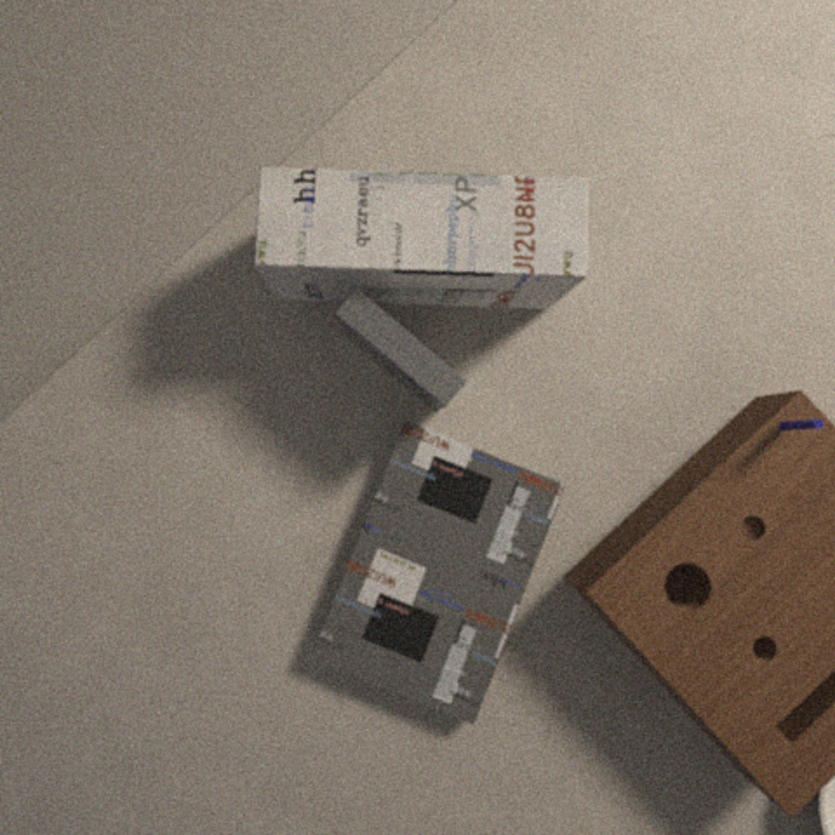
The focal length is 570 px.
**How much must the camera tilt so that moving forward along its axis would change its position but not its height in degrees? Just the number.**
85

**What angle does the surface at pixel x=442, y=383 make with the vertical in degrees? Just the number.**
90

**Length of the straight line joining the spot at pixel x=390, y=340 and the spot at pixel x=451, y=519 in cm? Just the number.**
13

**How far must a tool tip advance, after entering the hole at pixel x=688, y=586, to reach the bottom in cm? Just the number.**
2

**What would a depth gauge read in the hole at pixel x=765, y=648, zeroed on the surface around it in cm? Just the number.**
1

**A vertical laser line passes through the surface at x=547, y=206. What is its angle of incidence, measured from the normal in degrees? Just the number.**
0

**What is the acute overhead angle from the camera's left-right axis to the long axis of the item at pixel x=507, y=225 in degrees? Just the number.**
2

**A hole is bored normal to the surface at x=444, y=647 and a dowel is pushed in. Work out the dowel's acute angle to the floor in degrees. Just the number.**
90

